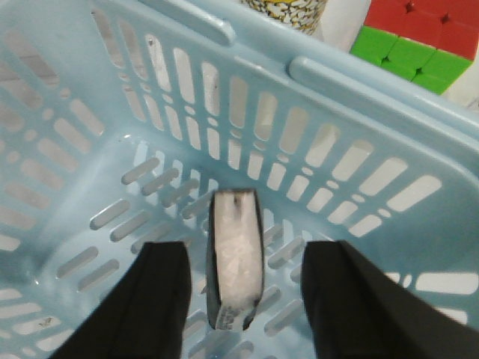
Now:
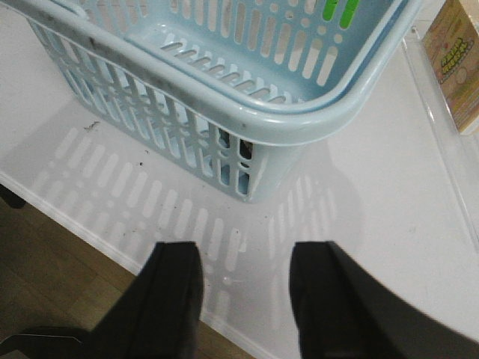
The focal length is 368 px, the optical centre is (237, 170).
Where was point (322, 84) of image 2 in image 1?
[358, 235]
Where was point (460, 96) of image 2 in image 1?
out of view
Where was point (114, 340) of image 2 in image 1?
on the gripper
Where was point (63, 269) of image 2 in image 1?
hidden
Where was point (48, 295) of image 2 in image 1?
hidden
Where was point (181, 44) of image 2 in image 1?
[157, 161]
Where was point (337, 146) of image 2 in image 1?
hidden
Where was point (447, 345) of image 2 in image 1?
on the gripper
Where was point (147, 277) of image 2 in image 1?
on the gripper
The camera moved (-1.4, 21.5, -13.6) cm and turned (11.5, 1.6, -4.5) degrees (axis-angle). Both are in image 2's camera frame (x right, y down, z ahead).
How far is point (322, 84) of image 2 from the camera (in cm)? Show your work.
Same point in image 1: (358, 235)
Lens distortion: small
Without the rotation = (358, 235) rotated by (-11.5, -1.6, 4.5) degrees = (345, 324)
Disparity in y = 324 - 84 = 240 px
Pixels from centre = 324 - 170 = 154 px
Depth = (focal length * move down - pixels from centre * move ahead) / disparity = (368 * 21.5 - 154 * (-13.6)) / 240 = (7912 - (-2094.4)) / 240 = 10006.4 / 240 = 41.7 cm
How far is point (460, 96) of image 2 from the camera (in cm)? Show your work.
Same point in image 1: out of view, so can't triangulate
Depth: about 42.5 cm
